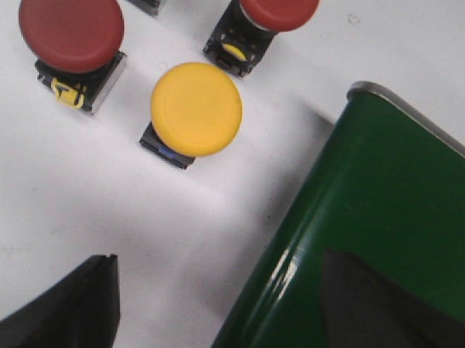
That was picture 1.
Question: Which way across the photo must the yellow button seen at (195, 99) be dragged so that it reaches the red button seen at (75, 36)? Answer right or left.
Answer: Left.

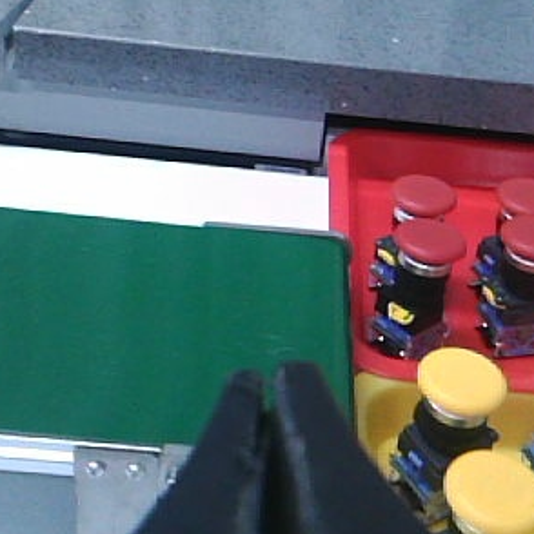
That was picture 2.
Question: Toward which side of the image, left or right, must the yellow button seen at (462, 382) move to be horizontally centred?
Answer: Left.

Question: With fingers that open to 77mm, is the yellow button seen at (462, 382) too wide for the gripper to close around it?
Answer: No.

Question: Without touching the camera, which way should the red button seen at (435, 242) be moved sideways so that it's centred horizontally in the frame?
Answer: Left.

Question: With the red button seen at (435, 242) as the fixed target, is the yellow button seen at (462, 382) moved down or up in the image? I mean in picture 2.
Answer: Up.

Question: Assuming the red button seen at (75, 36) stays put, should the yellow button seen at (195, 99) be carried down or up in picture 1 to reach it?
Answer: Up.

